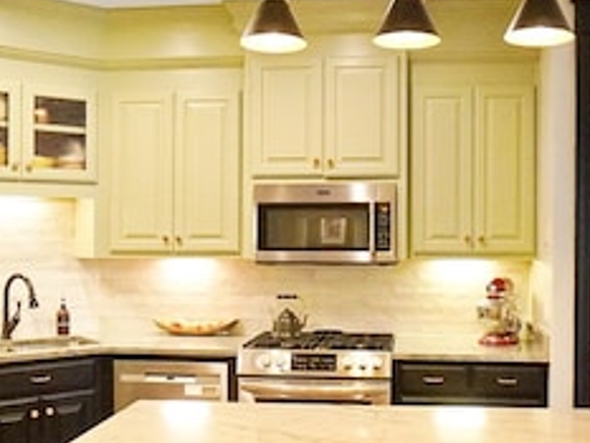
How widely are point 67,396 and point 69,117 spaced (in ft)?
4.90

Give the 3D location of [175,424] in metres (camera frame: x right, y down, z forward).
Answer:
(-0.33, 0.58, 2.38)

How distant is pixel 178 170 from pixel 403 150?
4.01 feet

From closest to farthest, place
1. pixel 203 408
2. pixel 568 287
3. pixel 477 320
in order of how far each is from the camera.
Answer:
pixel 203 408 < pixel 568 287 < pixel 477 320

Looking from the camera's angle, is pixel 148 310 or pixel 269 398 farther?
pixel 148 310

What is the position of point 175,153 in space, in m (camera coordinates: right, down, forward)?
(-0.63, -0.35, 4.69)

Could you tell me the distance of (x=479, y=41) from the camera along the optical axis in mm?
4367

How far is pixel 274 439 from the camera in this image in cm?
218

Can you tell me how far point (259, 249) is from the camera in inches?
176

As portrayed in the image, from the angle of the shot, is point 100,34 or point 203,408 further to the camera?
point 100,34

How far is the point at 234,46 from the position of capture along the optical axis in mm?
4651

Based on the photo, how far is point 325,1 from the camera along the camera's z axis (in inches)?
175

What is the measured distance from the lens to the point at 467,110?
4389mm

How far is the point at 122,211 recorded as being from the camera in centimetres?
472

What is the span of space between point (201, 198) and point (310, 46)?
983mm

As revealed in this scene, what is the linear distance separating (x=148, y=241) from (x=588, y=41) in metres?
2.47

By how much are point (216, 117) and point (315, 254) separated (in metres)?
0.93

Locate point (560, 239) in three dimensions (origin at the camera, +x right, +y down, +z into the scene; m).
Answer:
(1.24, 0.09, 3.86)

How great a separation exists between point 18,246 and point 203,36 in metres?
1.53

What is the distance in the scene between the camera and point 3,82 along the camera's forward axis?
14.9ft

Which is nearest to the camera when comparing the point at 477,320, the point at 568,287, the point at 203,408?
the point at 203,408

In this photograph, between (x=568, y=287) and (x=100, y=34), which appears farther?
(x=100, y=34)

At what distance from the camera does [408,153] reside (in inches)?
174
